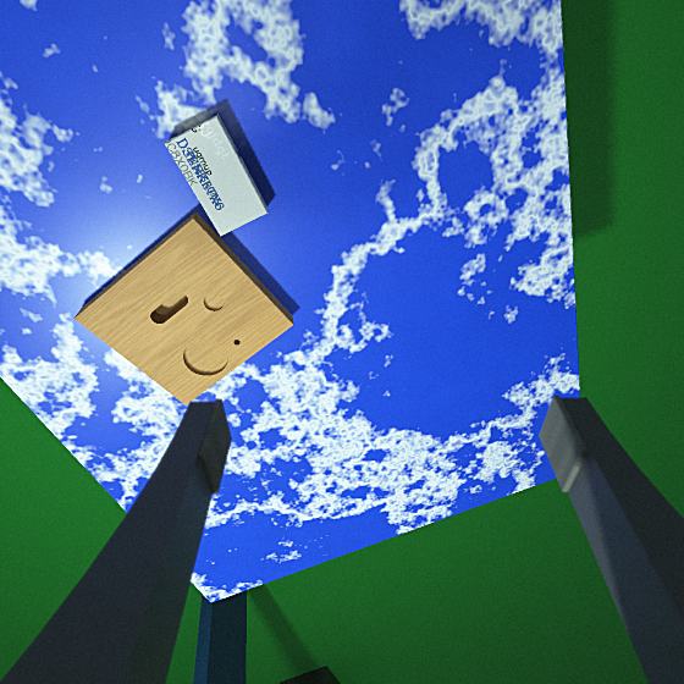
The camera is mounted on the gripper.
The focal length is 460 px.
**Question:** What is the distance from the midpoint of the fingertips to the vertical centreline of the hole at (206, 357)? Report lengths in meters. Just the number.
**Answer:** 0.171

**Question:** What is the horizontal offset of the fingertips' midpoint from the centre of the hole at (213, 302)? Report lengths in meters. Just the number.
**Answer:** 0.118

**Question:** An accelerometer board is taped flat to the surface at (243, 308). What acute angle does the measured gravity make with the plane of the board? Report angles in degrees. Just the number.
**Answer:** 90

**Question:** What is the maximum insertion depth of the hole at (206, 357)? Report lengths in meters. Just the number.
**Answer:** 0.005

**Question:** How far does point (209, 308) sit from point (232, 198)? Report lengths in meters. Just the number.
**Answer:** 0.100

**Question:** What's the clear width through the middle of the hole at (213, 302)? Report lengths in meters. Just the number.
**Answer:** 0.017

